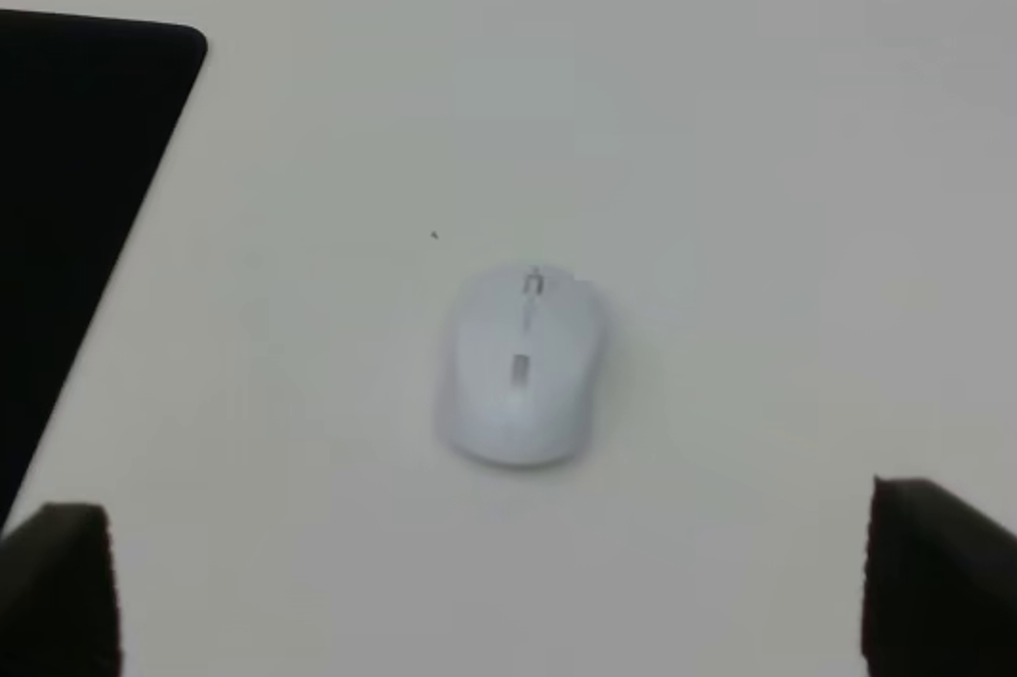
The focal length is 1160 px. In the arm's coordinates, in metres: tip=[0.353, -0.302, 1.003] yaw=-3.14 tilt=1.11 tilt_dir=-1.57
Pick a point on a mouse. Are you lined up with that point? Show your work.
Mouse: at (523, 367)
Where the gripper would land if lowered straight down: below the image
Gap right in the image ≈ 0.032 m
Gap up in the image ≈ 0.178 m
Image right, in the arm's axes = (cos(yaw), sin(yaw)) = (cos(-3.14), sin(-3.14)) = (-1.000, -0.002)
Image up, in the arm's axes = (-sin(yaw), cos(yaw)) = (0.002, -1.000)
Move = gap right × image right + gap up × image up = 0.032 × (-1.000, -0.002) + 0.178 × (0.002, -1.000) = (-0.032, -0.178) m
Target = tip + move = (0.353, -0.302) + (-0.032, -0.178) = (0.321, -0.480) m
Distance to move = √((-0.032)² + (-0.178)²) = 0.181 m
Lined up (within 0.02 m)? 0.181 ≥ 0.02, so no
